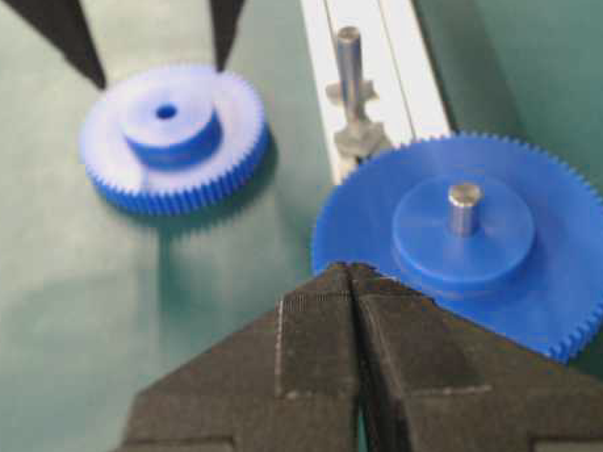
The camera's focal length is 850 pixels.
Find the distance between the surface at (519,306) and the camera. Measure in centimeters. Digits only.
31.7
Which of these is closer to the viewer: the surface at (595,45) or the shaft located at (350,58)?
shaft located at (350,58)
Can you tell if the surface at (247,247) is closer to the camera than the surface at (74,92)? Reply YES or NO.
YES
